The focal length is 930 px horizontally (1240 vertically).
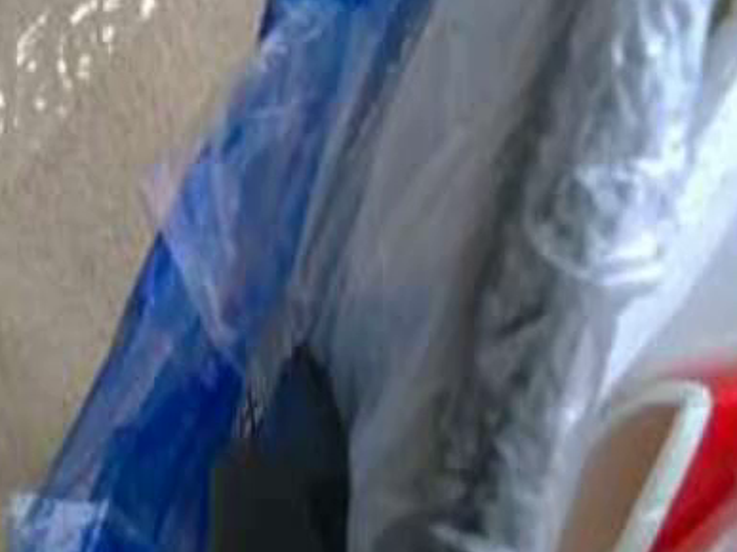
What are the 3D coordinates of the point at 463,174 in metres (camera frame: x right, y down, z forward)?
(0.009, -0.007, 0.095)

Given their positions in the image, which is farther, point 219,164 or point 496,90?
point 219,164

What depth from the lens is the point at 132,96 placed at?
1.455ft

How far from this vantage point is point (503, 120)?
9.0 cm

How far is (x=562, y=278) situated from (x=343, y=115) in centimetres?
5.7

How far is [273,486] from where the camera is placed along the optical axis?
4.46 inches

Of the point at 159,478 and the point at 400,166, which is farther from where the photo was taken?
the point at 159,478

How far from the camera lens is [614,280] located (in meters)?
0.087

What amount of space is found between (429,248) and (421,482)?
0.067 ft

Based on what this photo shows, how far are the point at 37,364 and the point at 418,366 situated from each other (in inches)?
13.04

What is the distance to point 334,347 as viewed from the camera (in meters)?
0.124

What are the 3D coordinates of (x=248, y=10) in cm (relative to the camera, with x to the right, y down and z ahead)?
(-6.4, -10.2, 49.0)

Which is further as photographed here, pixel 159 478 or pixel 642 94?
pixel 159 478

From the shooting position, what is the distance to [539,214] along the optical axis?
8.5 cm

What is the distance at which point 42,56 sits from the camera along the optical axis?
0.424m

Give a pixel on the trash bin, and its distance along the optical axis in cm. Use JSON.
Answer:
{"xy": [475, 366], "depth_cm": 8.6}

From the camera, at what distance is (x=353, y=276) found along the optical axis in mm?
120
